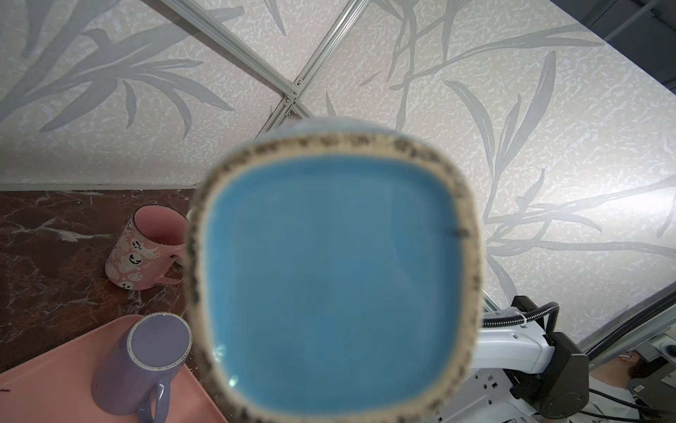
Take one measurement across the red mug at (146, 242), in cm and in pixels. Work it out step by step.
Real span ≈ 13.4 cm
Edge pixels: (143, 289), (149, 205)
Apparent span = √((149 − 143)² + (289 − 205)²) = 84 px
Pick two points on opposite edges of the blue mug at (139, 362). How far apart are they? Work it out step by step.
Real span ≈ 8.2 cm
Edge pixels: (109, 352), (175, 375)
Apparent span = √((175 − 109)² + (375 − 352)²) = 70 px
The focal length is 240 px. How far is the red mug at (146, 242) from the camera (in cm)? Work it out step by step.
Depth = focal length × real span / apparent span = 240 × 13.4 / 84 = 38.3 cm
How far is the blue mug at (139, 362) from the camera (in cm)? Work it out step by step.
Depth = focal length × real span / apparent span = 240 × 8.2 / 70 = 28.1 cm
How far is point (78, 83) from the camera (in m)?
0.384
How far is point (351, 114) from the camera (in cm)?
72.9
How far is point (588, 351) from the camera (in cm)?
57.9
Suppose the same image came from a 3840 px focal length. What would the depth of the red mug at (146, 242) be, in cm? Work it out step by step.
Depth = focal length × real span / apparent span = 3840 × 13.4 / 84 = 612.6 cm
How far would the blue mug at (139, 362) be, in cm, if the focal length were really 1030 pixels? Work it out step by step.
Depth = focal length × real span / apparent span = 1030 × 8.2 / 70 = 120.7 cm
